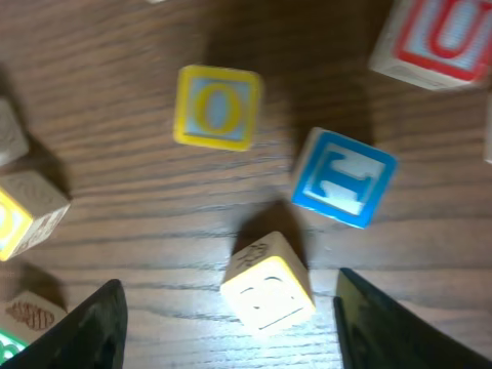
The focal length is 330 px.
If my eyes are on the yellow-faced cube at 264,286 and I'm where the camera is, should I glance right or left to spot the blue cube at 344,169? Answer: right
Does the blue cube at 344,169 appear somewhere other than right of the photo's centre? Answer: no
